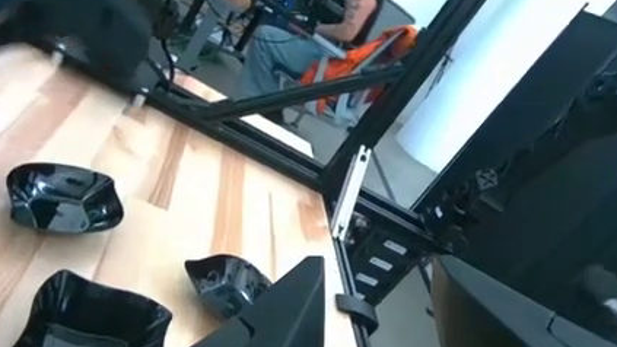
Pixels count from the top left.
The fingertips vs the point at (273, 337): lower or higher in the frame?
higher
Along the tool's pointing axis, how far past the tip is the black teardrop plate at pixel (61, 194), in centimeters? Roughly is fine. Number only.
27
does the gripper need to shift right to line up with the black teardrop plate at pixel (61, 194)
nope
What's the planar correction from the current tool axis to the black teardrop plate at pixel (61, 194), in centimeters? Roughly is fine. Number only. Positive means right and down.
-24, 7
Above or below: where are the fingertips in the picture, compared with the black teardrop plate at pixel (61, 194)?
below
